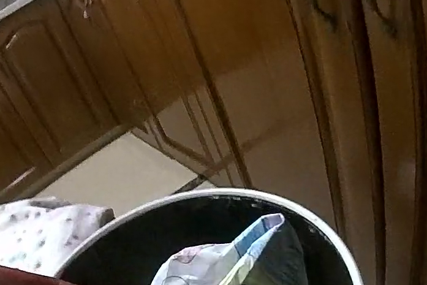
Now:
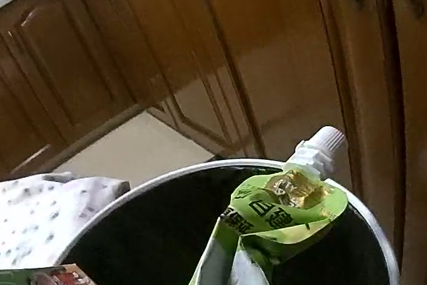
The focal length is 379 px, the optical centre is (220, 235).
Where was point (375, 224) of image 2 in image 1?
[345, 249]
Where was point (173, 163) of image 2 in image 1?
[156, 185]
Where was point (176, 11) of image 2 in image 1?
[157, 34]
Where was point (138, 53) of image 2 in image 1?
[121, 75]
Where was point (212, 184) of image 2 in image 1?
[191, 213]
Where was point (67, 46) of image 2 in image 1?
[51, 69]
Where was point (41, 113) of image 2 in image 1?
[26, 136]
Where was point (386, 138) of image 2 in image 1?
[364, 156]
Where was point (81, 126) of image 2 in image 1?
[66, 148]
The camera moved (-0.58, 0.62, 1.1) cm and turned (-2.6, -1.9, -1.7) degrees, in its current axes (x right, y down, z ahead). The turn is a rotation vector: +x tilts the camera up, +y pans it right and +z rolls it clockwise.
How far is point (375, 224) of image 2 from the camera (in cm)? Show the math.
Same point in image 1: (345, 249)
Lens distortion: too large to triangulate
Depth by eye ~ 17.7 cm
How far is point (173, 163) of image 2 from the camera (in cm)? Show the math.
Same point in image 1: (156, 185)
Lens distortion: small
Corrected for the turn = (156, 185) rotated by (2.6, 1.9, 1.7) degrees = (170, 166)
Shift in x = 170 - 173 = -3 px, too small to triangulate
Depth by eye ~ 126.7 cm
